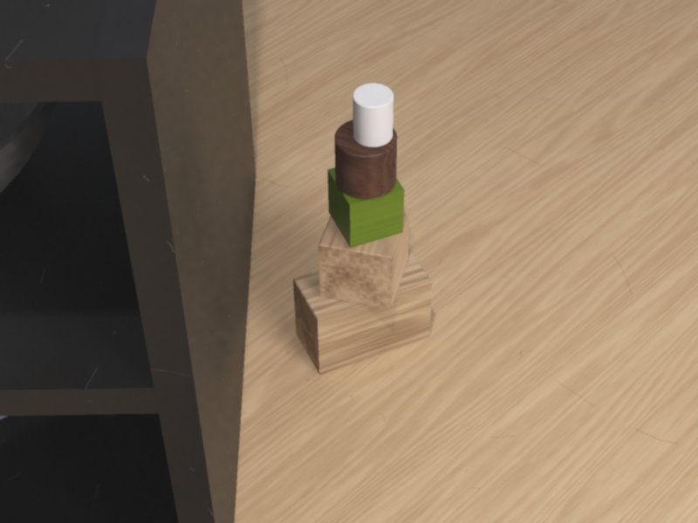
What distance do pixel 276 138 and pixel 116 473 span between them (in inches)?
10.88

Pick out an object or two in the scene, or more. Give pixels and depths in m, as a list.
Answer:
- cylinder (372, 115): 0.571 m

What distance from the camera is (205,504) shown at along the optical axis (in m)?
0.51

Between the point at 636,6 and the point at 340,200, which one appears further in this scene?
the point at 636,6

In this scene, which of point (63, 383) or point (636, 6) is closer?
point (63, 383)

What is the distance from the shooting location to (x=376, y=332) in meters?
0.66

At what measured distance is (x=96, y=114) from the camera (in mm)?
568

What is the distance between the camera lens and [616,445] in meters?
0.63

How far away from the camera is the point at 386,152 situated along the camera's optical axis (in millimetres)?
583

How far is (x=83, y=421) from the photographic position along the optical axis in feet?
2.05

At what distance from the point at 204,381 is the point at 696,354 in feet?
1.00

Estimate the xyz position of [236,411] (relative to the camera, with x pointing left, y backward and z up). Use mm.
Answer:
(55, -622, -74)

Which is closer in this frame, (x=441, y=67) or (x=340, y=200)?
(x=340, y=200)

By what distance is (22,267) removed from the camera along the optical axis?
1.639ft

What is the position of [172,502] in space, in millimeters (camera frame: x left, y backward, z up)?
(82, -591, -112)

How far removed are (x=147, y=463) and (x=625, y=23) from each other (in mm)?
484

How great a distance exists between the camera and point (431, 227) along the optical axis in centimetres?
74.4

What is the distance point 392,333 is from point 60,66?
34.0 centimetres
